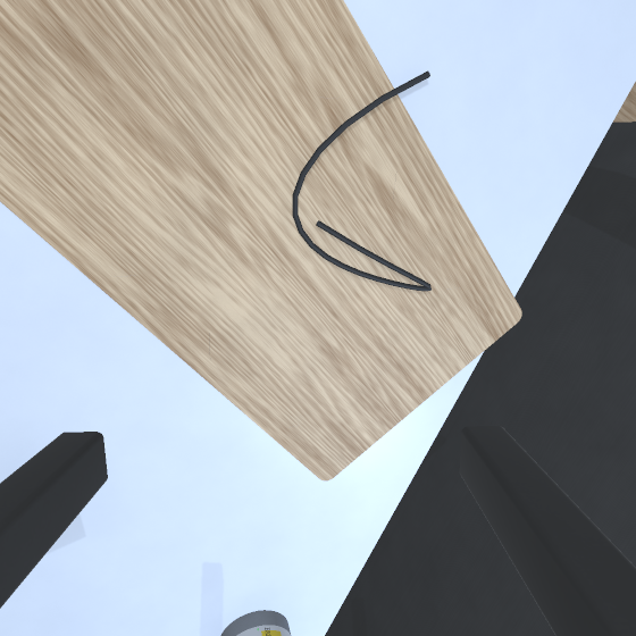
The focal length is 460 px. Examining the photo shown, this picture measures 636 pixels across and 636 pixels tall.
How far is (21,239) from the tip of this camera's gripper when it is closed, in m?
0.231

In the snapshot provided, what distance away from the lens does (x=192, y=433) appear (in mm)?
351

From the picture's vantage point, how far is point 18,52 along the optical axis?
0.240 m

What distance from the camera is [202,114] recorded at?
274mm

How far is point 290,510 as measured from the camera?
40.7cm

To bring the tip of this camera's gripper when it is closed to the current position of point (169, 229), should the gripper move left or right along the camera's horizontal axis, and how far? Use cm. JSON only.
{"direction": "left", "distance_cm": 8.4}

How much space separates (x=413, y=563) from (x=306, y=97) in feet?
2.867

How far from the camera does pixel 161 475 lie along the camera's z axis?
0.357 meters

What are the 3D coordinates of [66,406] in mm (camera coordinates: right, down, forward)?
(-171, 60, 316)

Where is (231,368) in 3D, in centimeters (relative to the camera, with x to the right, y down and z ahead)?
(-6.4, 3.7, 34.0)

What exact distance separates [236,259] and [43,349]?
136 mm

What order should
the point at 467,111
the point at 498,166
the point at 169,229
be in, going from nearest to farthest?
the point at 169,229 < the point at 467,111 < the point at 498,166

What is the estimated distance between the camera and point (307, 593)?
45.1cm

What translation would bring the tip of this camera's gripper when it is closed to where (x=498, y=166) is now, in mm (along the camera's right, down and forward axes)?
(142, -151, 208)

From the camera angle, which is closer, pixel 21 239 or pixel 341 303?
pixel 21 239

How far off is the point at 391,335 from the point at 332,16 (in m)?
0.220

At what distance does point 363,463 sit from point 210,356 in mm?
175

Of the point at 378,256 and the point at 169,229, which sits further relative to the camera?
the point at 378,256

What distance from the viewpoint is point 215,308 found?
12.58 inches

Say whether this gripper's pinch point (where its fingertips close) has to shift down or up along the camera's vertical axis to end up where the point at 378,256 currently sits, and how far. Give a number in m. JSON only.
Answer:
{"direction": "up", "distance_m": 0.084}

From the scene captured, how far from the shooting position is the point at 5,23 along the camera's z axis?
0.234 m

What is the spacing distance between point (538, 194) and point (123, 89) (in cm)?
30.0

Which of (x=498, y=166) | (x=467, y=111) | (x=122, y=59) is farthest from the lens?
(x=498, y=166)

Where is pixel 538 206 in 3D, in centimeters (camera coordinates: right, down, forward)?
(17.3, -8.8, 36.4)

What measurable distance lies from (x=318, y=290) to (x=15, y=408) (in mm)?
218

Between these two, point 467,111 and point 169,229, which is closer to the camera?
point 169,229

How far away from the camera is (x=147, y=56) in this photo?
256 mm
